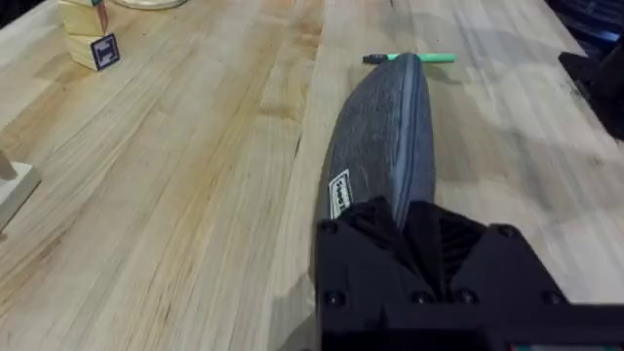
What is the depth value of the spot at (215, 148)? Roughly 30.6 centimetres
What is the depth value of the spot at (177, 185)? Roughly 27.4 centimetres
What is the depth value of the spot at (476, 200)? Roughly 32.5 centimetres
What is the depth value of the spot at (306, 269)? Roughly 24.8 centimetres
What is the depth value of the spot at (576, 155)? Roughly 40.3 centimetres
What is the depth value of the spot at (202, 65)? Roughly 37.8 centimetres
